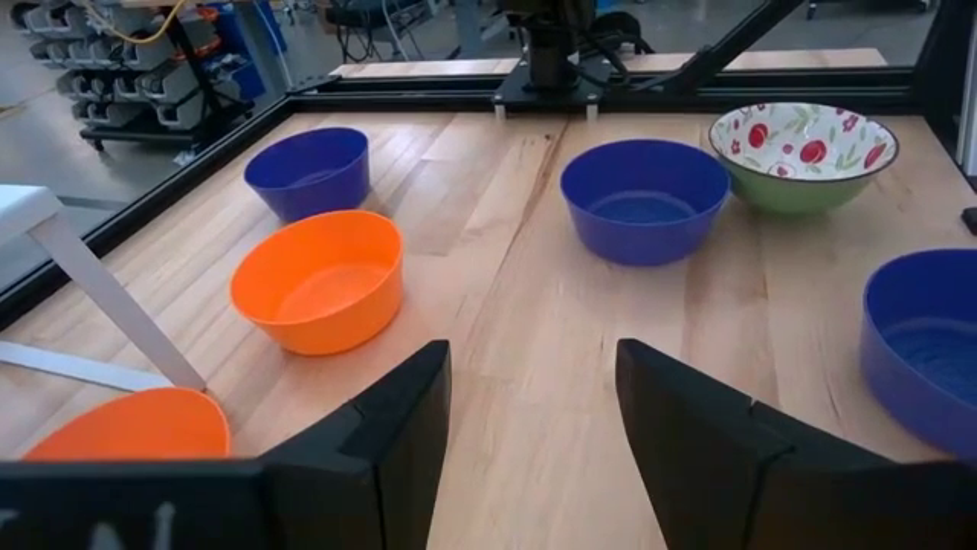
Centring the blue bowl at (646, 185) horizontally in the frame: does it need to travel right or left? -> left
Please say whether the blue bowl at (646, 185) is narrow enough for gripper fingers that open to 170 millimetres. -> yep
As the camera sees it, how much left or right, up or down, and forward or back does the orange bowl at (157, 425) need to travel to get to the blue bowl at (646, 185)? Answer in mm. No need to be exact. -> right by 322 millimetres, then up by 163 millimetres, then forward by 148 millimetres
